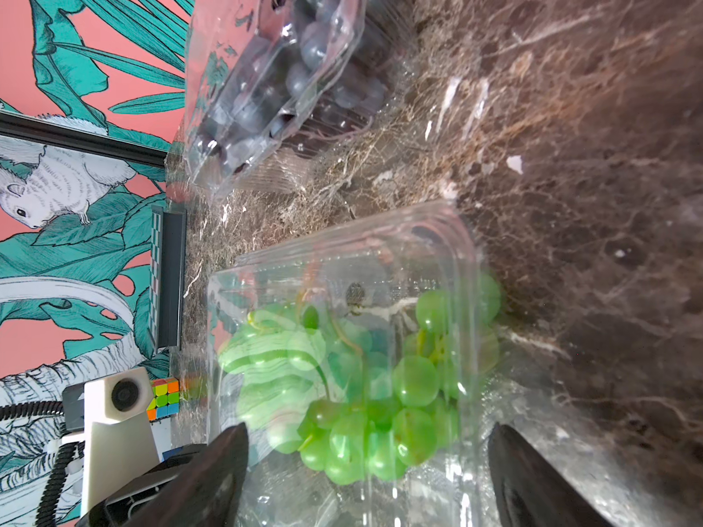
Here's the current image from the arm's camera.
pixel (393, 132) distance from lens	17.1 cm
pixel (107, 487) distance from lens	19.4 cm
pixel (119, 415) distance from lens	20.5 cm
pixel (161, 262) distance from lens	53.7 cm
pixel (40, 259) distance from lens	60.5 cm
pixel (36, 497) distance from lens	54.2 cm
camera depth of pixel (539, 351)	10.9 cm
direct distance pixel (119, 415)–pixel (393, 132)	24.8 cm
